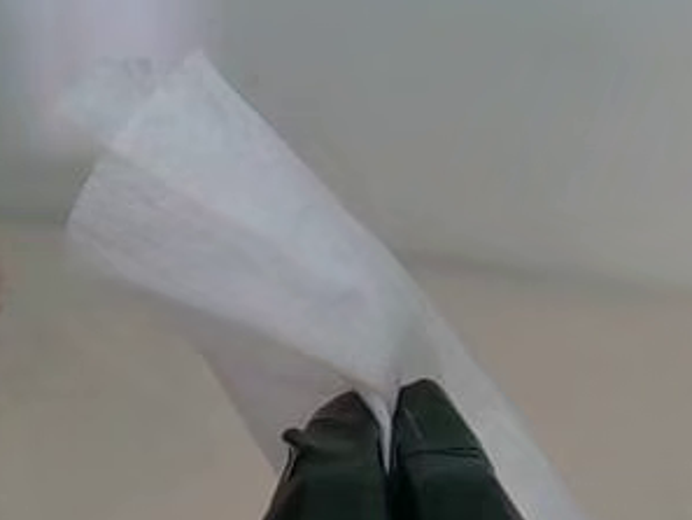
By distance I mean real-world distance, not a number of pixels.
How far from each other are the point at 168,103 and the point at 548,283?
852mm

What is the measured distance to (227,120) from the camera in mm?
116

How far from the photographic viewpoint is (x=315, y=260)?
109 millimetres

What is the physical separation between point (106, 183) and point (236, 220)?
0.054 feet

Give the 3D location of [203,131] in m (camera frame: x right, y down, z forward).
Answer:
(-0.017, -0.015, 0.113)

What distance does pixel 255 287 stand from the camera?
10.6cm

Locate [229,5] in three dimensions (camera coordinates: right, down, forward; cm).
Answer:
(-11.3, -24.4, 91.5)

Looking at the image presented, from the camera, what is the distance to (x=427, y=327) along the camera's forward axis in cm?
11.4

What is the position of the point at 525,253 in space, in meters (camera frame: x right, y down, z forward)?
(0.176, -0.007, 0.956)

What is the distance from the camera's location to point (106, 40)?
0.949 metres

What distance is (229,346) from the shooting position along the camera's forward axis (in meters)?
0.109

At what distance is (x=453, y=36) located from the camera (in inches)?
34.92

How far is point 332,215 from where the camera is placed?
4.51 inches

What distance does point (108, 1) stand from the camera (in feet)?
3.059
